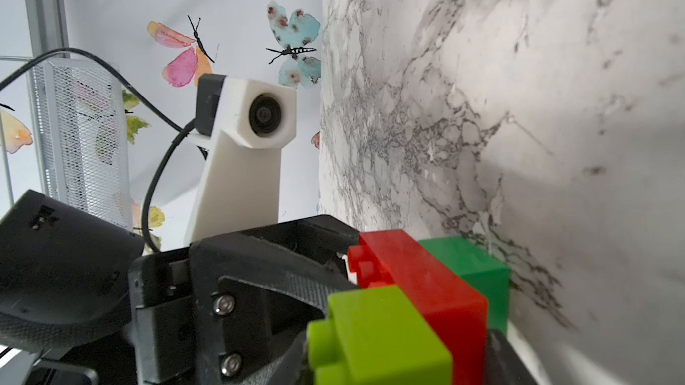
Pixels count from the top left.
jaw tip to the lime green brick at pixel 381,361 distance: 3.4 cm
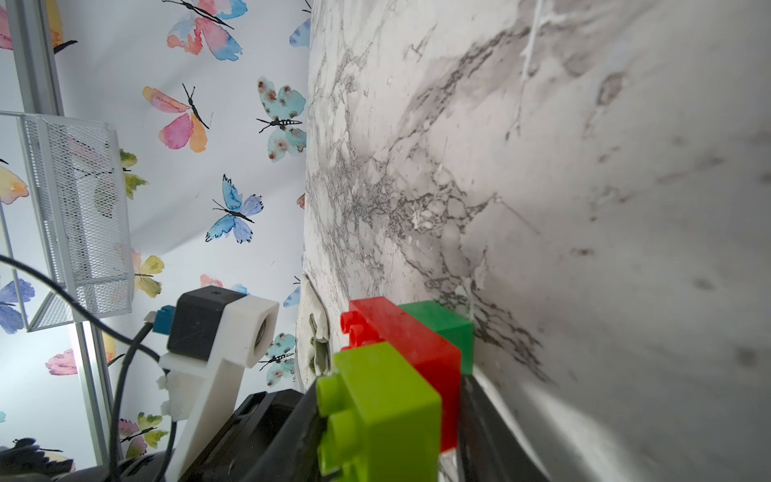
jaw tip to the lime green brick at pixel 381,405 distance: 3.6 cm
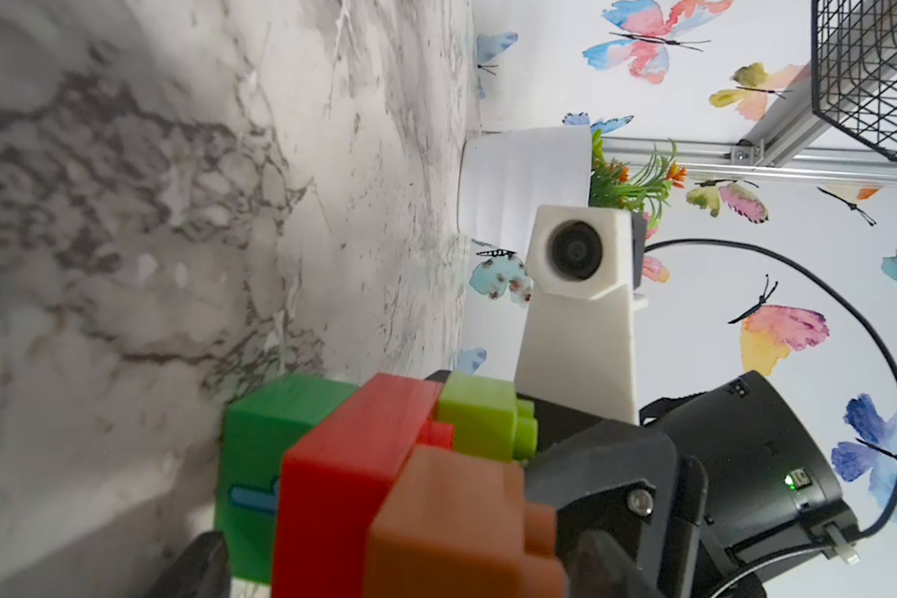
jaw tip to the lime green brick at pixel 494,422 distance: 3.8 cm
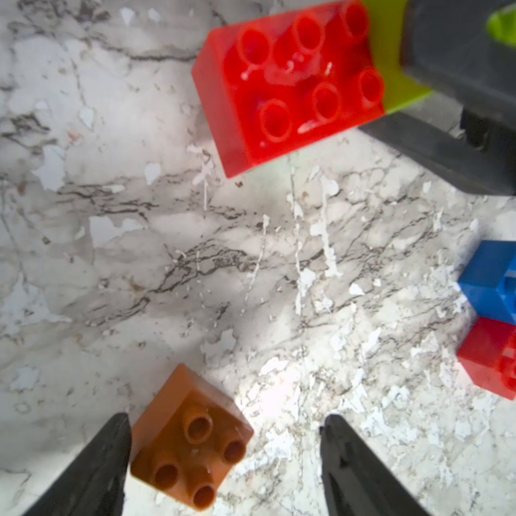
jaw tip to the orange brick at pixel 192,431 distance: 1.0 cm
